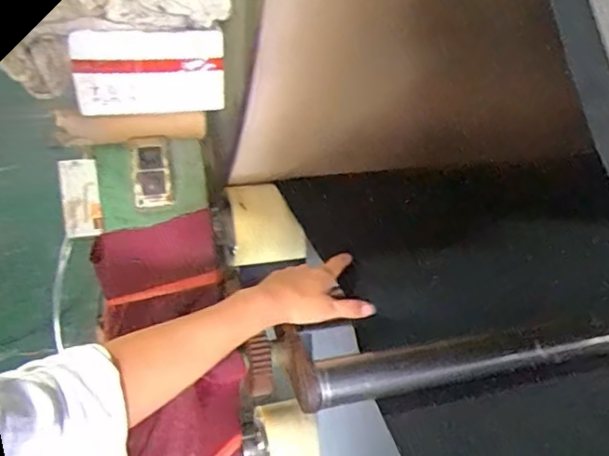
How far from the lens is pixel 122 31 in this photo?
0.58m

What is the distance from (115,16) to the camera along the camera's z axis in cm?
57.7

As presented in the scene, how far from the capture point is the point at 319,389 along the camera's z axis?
58.5 centimetres

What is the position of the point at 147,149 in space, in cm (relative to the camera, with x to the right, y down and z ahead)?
(-17.0, -8.5, 63.3)

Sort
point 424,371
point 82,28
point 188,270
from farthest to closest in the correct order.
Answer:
point 188,270, point 424,371, point 82,28

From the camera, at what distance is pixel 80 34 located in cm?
56.7

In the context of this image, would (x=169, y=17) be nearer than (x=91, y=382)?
No

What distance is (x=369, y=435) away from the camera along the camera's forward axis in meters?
0.97

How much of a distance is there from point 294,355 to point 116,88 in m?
0.34

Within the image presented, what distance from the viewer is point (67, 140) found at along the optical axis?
25.12 inches

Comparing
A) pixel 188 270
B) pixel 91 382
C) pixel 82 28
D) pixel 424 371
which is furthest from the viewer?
pixel 188 270

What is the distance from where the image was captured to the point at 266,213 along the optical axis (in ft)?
3.01

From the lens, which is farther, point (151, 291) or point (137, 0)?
point (151, 291)

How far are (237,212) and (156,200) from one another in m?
0.29

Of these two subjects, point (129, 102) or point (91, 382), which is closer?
point (91, 382)

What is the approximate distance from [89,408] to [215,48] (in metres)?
0.36

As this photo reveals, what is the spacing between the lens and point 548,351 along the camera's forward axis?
659 mm

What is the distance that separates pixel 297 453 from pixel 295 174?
46.4 cm

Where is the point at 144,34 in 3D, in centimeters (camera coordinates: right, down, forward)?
(-15.9, -19.2, 58.0)

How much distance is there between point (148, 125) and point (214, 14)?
0.450 feet

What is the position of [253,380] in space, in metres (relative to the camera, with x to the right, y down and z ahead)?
(-0.055, 0.165, 0.629)

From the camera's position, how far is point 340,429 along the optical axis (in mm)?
973

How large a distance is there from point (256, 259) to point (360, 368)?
356 mm
